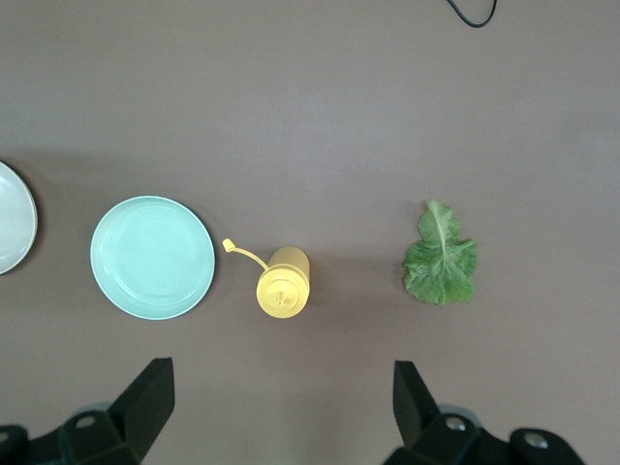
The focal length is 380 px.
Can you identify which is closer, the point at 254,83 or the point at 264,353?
the point at 254,83

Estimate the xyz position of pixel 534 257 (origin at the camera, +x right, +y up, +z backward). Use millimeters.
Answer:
(356, -37, -596)

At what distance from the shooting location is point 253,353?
629 millimetres

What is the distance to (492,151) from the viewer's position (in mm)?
577

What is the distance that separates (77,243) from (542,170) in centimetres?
75.3

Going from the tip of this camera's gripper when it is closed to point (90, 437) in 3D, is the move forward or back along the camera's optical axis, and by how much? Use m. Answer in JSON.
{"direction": "back", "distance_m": 0.064}

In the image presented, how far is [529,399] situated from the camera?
627mm

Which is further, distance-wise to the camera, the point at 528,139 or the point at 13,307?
the point at 13,307

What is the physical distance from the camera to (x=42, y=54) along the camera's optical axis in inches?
22.66

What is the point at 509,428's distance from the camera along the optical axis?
24.99 inches

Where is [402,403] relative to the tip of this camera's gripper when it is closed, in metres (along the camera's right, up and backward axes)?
(0.043, -0.001, 0.031)

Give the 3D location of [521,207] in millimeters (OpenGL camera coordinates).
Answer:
(330, 42, -587)

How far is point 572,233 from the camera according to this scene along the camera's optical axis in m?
0.589

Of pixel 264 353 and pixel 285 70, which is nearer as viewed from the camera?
pixel 285 70

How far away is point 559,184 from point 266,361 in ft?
1.803

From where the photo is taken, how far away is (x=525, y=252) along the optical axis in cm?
59.6

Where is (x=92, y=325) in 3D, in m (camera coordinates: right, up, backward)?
(-0.373, -0.156, -0.630)

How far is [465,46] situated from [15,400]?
949mm

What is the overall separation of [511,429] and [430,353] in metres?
0.199

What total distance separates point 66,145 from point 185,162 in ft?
0.637

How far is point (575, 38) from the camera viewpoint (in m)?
0.553

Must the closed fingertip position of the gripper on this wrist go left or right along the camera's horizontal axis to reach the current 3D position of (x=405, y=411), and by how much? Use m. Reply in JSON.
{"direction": "right", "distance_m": 0.043}

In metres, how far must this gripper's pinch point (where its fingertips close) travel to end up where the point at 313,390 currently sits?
0.514

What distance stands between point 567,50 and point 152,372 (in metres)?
0.689

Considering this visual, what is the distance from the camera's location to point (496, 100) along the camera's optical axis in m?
0.567
